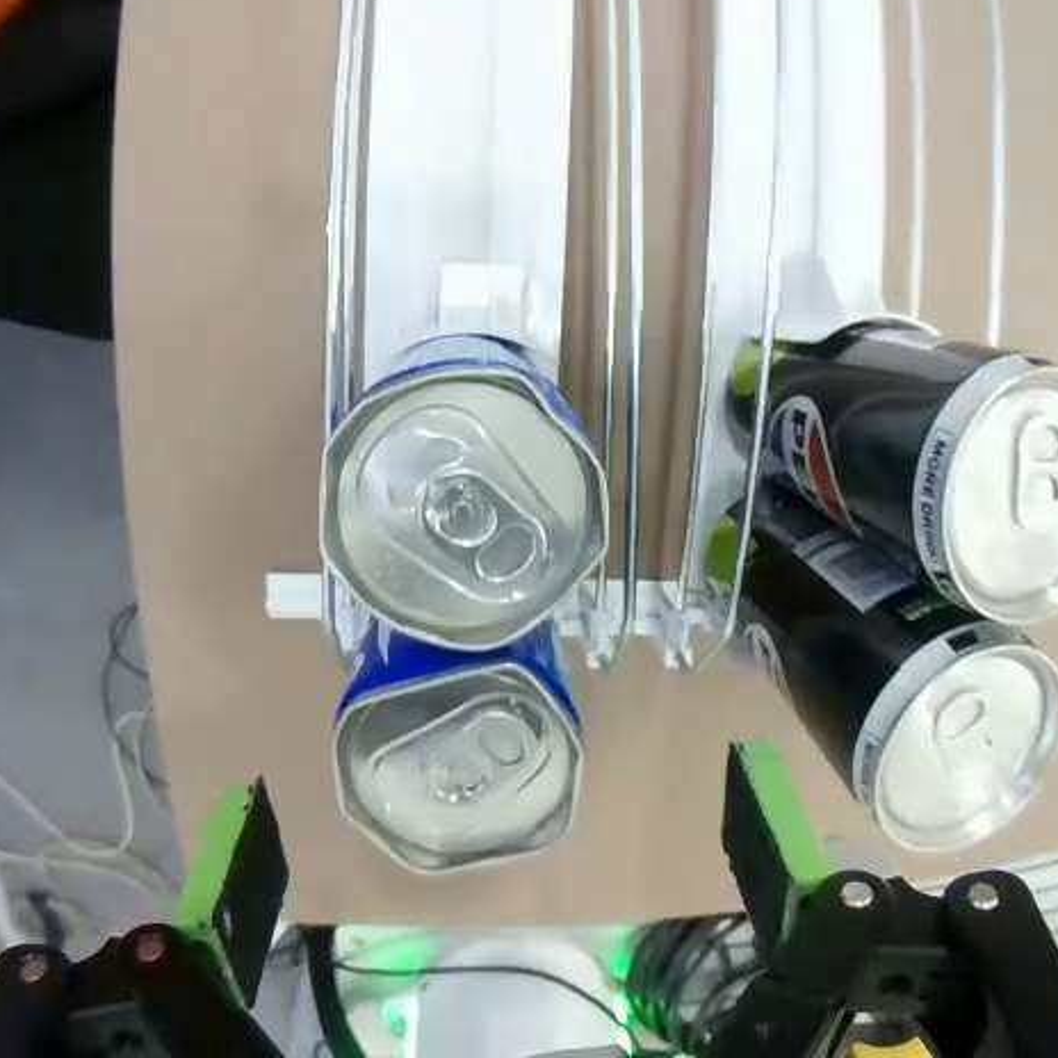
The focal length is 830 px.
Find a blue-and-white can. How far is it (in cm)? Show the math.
Position in the image: (459, 751)
Edge pixels: (334, 747), (582, 747)
Apparent size = 582 - 334 = 248 px
Physical size: about 4.9 cm
Depth = focal length * physical size / apparent size = 830 * 4.9 / 248 = 16.4 cm
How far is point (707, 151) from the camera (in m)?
0.25
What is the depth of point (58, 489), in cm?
120.8
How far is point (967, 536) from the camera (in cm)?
14.4
